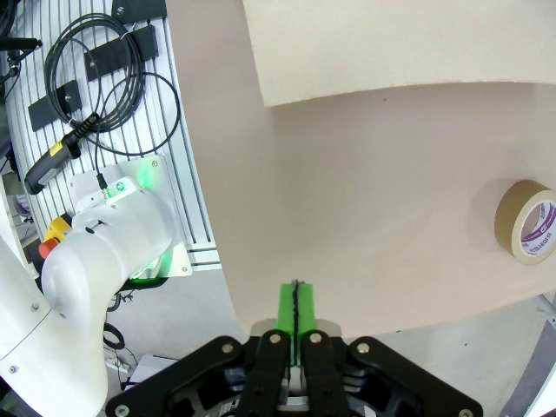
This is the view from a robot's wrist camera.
Of the spot at pixel <231, 61> and the spot at pixel <225, 299>, the one with the larger depth is the spot at pixel <225, 299>.
Between the spot at pixel <72, 92> and the spot at pixel <273, 114>, the one that comes first in depth is the spot at pixel <273, 114>.
The estimated depth of the spot at pixel <42, 380> from the camera is 22 cm.
Comparing the spot at pixel <226, 88> and the spot at pixel <233, 361>, the smaller distance from the camera belongs to the spot at pixel <233, 361>.
The actual distance between the spot at pixel <42, 380> and the spot at pixel <226, 88> is close to 39 cm.
